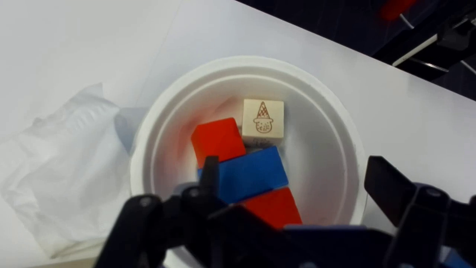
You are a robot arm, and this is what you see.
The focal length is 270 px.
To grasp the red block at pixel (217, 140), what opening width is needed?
36 millimetres.

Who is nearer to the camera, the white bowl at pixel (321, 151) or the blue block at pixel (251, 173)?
The blue block.

